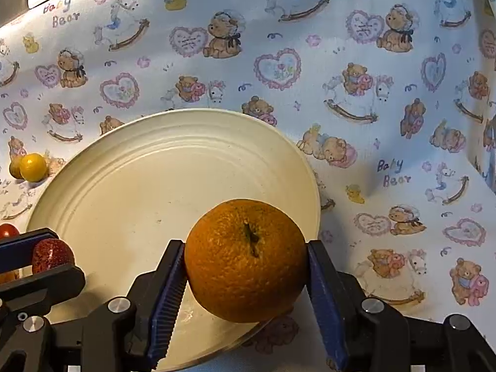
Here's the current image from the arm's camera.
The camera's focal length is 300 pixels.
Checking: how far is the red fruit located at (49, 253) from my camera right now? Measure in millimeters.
123

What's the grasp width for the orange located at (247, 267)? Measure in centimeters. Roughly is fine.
4

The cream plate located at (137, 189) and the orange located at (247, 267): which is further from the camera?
cream plate

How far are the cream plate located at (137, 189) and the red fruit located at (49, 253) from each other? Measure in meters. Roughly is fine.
0.09

